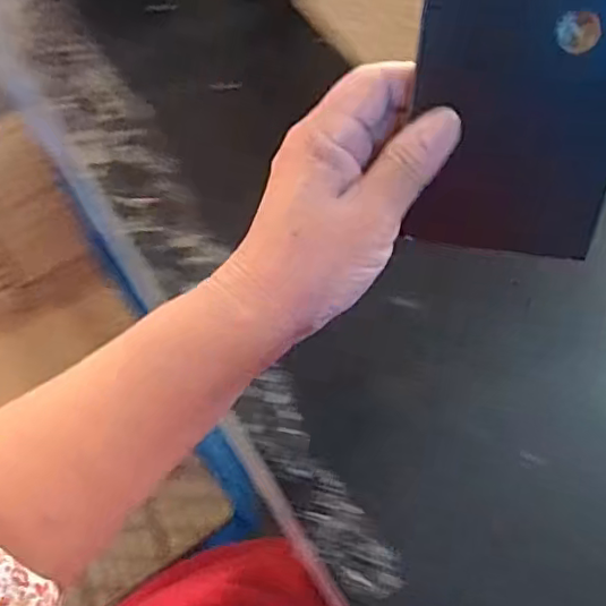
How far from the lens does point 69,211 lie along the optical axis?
698 millimetres

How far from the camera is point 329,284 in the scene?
0.919 ft

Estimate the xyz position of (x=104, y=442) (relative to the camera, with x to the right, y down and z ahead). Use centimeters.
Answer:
(-8.3, 5.9, 27.4)

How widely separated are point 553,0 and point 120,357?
22.3 centimetres

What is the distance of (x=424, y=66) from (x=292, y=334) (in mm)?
123

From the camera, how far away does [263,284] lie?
0.28 metres

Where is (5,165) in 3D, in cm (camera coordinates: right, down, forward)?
(-28.0, -12.6, 63.0)

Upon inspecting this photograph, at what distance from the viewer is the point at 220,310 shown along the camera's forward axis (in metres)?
0.28

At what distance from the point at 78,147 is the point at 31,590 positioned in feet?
1.31

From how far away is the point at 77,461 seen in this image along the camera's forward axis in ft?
0.90

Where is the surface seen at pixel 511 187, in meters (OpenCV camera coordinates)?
(0.091, -0.049, 0.294)

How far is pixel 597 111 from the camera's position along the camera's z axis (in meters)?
0.28

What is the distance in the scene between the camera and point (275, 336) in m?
0.28

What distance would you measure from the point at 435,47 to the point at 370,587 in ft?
0.88

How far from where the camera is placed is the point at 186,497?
3.624 ft

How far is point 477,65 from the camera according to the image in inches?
10.87
